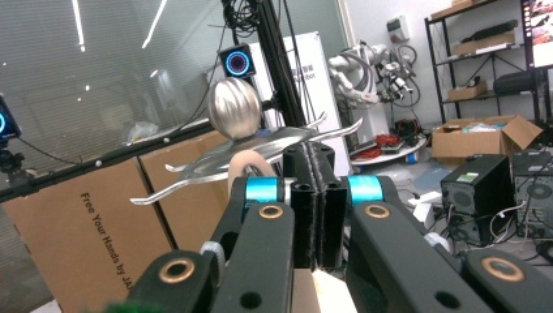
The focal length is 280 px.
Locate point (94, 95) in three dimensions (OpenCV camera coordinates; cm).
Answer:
(-144.3, -47.6, 223.0)

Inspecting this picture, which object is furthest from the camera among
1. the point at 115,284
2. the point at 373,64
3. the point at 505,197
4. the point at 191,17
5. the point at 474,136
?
the point at 373,64

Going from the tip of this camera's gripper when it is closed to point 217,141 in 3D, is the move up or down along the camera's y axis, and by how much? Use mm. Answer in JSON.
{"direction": "up", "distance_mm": 109}

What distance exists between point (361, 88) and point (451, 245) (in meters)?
1.771

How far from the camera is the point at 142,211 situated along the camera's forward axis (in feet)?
5.806

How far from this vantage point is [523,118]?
222.8 cm

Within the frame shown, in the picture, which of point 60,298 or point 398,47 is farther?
point 398,47

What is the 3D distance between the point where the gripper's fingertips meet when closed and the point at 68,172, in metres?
1.133

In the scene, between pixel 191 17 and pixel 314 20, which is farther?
pixel 314 20

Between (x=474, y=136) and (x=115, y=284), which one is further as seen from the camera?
(x=474, y=136)

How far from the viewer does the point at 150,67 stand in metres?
2.423

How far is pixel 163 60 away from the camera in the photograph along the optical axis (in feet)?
8.111

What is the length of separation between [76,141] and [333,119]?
212.0 centimetres

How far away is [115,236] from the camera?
5.555 ft

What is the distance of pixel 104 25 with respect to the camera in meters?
2.215

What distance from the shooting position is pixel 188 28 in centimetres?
255.6

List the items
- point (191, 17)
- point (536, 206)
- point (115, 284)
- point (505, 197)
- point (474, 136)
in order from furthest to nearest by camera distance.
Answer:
point (191, 17) > point (474, 136) > point (115, 284) > point (505, 197) > point (536, 206)

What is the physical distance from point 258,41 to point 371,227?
4.672ft

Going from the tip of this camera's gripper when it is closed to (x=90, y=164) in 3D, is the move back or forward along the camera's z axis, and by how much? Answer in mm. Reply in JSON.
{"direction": "forward", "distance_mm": 891}

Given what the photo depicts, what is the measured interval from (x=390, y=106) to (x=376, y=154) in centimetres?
87.2

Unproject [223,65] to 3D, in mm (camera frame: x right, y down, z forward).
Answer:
(-224, -380, 1195)

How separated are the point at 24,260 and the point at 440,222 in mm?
2994

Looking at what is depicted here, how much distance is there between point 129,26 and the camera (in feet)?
7.569

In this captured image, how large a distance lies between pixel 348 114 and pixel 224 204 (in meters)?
1.810

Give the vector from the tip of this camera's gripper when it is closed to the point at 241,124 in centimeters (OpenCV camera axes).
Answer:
(-2.9, -2.5, 5.3)

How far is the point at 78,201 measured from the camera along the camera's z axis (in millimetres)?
1587

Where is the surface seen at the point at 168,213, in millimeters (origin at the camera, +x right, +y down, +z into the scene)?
(-703, 375, 1845)
